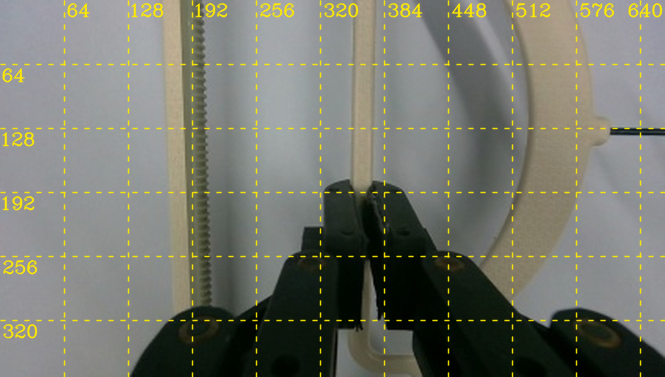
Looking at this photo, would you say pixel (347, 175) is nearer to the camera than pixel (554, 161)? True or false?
False.
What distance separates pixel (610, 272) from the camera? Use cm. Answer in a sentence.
It's about 13.2 cm away.
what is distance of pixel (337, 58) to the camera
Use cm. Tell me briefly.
Maybe 12.2 cm.
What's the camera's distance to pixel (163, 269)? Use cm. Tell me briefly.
Looks like 12.8 cm.
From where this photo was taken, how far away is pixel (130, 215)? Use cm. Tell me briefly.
12.6 cm, roughly.
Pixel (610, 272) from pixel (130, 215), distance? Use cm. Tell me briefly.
Approximately 18.5 cm.
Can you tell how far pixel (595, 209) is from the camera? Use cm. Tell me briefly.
Around 13.0 cm.
